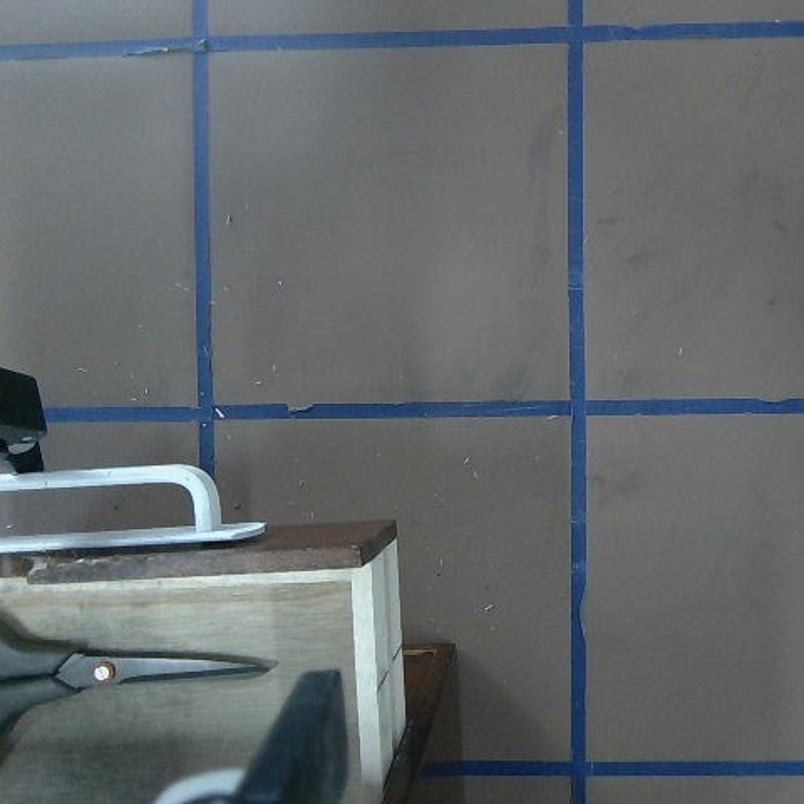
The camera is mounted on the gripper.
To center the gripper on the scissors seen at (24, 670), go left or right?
Left.
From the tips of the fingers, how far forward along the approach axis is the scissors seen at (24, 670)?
16.2 cm.
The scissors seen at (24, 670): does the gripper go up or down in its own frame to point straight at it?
Down.
